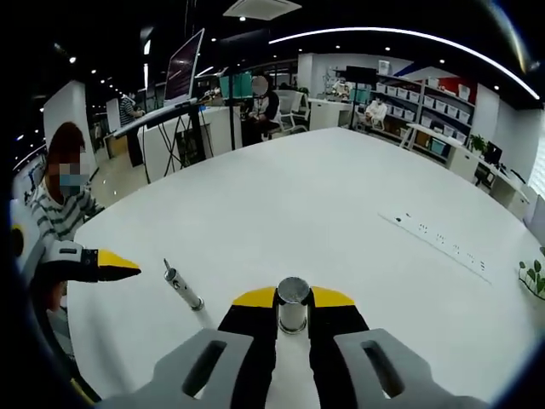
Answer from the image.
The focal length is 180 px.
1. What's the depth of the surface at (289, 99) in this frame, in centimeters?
Approximately 237.8 cm.
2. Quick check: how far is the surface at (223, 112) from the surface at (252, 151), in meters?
The distance is about 1.447 m.
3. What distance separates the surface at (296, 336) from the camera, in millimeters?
Around 139 mm.
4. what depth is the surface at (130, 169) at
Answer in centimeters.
Depth: 226.4 cm.
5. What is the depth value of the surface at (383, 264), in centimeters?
The camera is 20.3 cm from the surface at (383, 264).
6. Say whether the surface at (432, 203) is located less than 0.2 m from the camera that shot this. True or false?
False.
